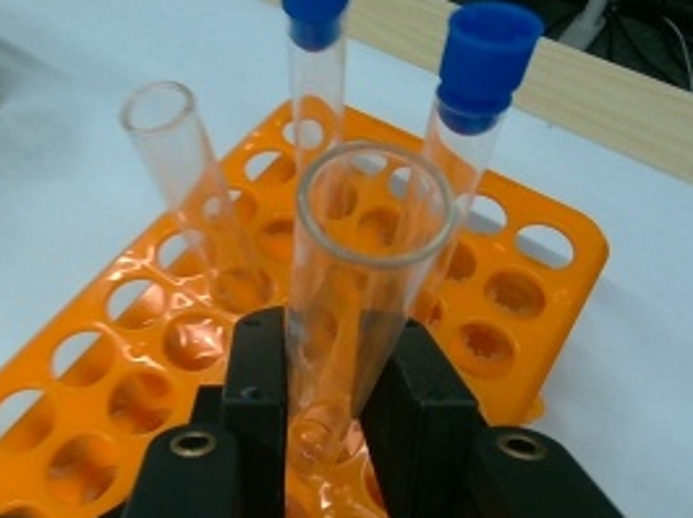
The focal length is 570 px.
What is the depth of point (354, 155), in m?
0.06
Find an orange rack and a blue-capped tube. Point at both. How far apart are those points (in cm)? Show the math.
Orange rack: pixel (32, 456), depth ≈ 14.4 cm
Blue-capped tube: pixel (317, 48), depth ≈ 13.3 cm
Offset across the image ≈ 12.2 cm
Depth offset = 14.4 - 13.3 = 1.1 cm
Distance = sqrt(offset across the image^2 + depth offset^2) = sqrt(12.2^2 + 1.1^2) = 12.2 cm
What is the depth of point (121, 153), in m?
0.27
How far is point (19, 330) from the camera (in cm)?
21.8
